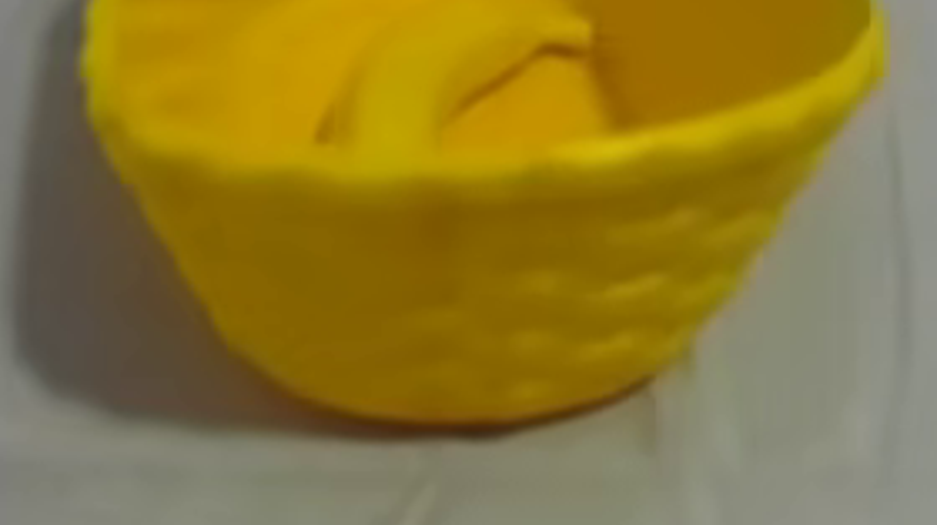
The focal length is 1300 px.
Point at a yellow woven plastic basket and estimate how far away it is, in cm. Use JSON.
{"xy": [476, 259], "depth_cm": 28.7}
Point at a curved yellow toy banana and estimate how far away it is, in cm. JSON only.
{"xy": [436, 51], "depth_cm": 44.8}
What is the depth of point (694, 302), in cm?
33.6
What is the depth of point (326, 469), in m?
0.358
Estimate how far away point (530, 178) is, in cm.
26.5
